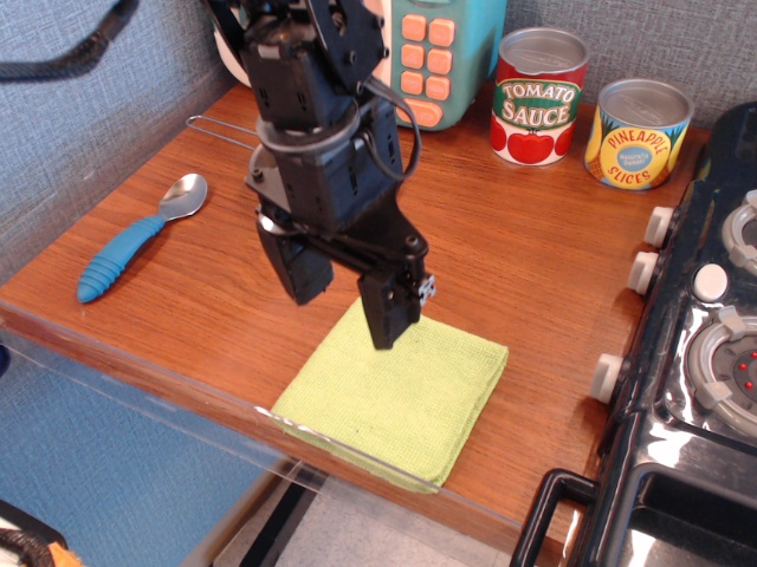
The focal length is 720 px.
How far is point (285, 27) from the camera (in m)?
0.259
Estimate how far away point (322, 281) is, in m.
0.368
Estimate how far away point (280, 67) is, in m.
0.253
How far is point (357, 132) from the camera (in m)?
0.283
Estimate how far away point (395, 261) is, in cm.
29.4
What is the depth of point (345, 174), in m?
0.287
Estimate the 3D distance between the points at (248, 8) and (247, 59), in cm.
2.3
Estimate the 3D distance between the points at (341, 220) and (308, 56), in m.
0.072
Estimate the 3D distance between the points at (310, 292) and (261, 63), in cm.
13.6
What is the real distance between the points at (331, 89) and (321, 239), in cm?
7.9
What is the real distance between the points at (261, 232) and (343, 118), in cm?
8.3
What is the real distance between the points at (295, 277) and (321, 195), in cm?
7.5
